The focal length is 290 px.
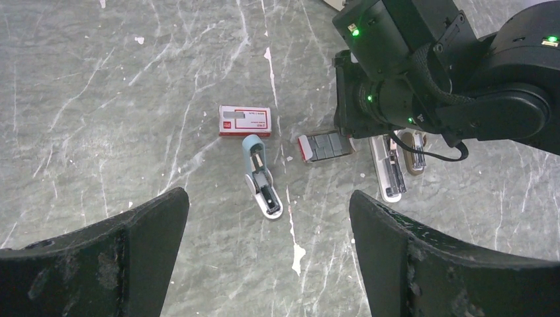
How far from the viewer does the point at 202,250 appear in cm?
33.7

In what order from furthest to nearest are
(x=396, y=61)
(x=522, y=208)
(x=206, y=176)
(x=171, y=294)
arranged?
1. (x=522, y=208)
2. (x=206, y=176)
3. (x=171, y=294)
4. (x=396, y=61)

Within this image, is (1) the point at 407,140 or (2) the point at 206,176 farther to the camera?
(1) the point at 407,140

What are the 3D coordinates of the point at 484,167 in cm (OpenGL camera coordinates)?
(34.9, -1.5, -48.2)

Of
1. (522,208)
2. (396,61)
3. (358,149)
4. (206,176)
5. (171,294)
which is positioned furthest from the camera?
(522,208)

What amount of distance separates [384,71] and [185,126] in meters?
0.255

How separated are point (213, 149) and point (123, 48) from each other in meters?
0.181

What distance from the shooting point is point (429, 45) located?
0.192 m

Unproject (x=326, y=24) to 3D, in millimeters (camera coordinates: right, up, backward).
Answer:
(78, 224, -477)

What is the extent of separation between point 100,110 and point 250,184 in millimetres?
206

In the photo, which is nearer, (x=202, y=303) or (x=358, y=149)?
(x=202, y=303)

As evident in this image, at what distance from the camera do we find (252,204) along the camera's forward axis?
0.367 meters

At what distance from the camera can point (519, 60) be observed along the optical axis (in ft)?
0.523

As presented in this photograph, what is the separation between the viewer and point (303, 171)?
15.61 inches

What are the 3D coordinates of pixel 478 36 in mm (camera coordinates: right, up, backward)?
(398, 245, -569)

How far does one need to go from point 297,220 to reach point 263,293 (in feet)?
0.322

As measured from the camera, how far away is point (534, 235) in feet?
1.541

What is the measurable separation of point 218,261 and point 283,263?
0.081 metres

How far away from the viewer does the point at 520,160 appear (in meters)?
0.507

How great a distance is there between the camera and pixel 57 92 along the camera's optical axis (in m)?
0.342

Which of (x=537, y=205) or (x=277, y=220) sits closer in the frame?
(x=277, y=220)

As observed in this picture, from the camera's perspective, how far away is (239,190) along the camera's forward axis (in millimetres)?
367

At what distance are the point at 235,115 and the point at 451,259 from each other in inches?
13.22
